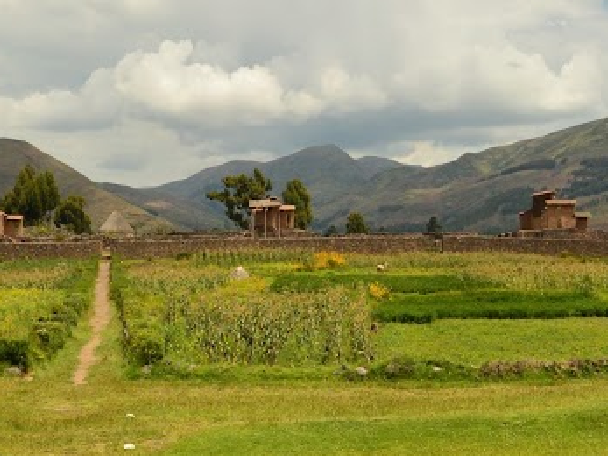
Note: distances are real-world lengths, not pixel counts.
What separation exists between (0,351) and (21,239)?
4829 centimetres

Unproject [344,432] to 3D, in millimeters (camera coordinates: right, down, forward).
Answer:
(582, 3568, 21647)

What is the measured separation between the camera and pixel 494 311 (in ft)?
136

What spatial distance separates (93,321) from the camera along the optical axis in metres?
42.5

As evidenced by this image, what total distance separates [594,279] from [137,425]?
113 feet

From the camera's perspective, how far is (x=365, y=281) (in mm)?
51765

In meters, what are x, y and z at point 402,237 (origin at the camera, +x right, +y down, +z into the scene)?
(5.50, 0.73, 79.36)

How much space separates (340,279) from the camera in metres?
52.7

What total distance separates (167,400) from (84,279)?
3306 centimetres

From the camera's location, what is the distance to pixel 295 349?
109 feet

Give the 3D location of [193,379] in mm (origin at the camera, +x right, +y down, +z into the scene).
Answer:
(-2751, 3688, 29492)

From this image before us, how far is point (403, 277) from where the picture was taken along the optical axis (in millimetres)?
53429

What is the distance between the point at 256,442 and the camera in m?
20.8

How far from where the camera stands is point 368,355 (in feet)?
107

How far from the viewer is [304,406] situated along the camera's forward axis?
26056 millimetres
